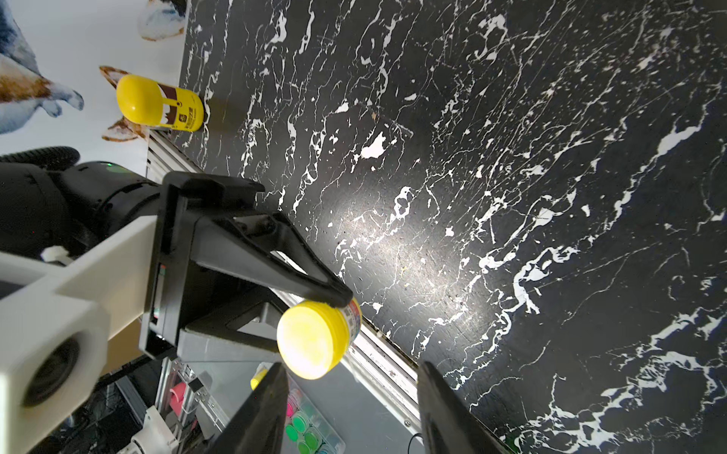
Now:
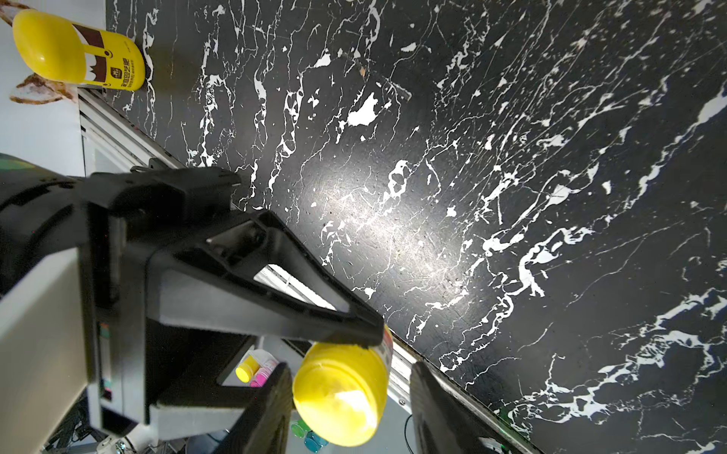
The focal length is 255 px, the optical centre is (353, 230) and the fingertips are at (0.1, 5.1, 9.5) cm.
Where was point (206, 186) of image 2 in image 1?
[239, 186]
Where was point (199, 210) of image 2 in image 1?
[232, 201]
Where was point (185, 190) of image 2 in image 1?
[224, 186]
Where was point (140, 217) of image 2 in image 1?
[196, 199]
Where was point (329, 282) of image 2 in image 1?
[317, 264]
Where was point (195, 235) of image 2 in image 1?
[227, 213]
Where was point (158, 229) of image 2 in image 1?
[205, 207]
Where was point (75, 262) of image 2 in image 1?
[155, 222]
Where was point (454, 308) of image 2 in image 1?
[455, 324]
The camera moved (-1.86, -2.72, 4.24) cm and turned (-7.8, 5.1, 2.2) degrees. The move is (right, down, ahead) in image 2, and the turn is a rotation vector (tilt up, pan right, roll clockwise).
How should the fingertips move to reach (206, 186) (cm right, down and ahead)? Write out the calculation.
Same point in image 1: (239, 186)
Lens distortion: small
Corrected for the turn = (239, 186) rotated by (7.8, -5.1, -2.2) degrees = (204, 151)
Parallax in y = 151 − 186 = -35 px
Pixels from centre = 151 − 230 = -79 px
Depth = (focal length × move down − pixels from centre × move ahead) / parallax = (255 × (-2.72) − (-79) × 4.24) / (-35) = (-693.6 − (-334.96)) / (-35) = -358.64 / (-35) = 10.2 cm
Right of the camera = (x − centre x) × depth / focal length = (206 − 353) × 10.2 / 255 = -5.9 cm
Down from the camera = (y − centre y) × depth / focal length = (186 − 230) × 10.2 / 255 = -1.8 cm
Offset = (right, down, depth) − fingertips = (-5.9, -1.8, 10.2) − (0.1, 5.1, 9.5) = (-6.0, -6.9, 0.7) cm
Would closing now pinch that exact spot? no
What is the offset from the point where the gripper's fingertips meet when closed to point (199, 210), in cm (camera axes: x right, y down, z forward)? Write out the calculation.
Same point in image 1: (232, 201)
Lens distortion: small
Corrected for the turn = (232, 201) rotated by (7.8, -5.1, -2.2) degrees = (198, 168)
Parallax in y = 168 − 210 = -42 px
Pixels from centre = 168 − 230 = -62 px
Depth = (focal length × move down − pixels from centre × move ahead) / parallax = (255 × (-2.72) − (-62) × 4.24) / (-42) = (-693.6 − (-262.88)) / (-42) = -430.72 / (-42) = 10.3 cm
Right of the camera = (x − centre x) × depth / focal length = (199 − 353) × 10.3 / 255 = -6.2 cm
Down from the camera = (y − centre y) × depth / focal length = (210 − 230) × 10.3 / 255 = -0.8 cm
Offset = (right, down, depth) − fingertips = (-6.2, -0.8, 10.3) − (0.1, 5.1, 9.5) = (-6.3, -5.9, 0.8) cm
Would closing now pinch that exact spot? no
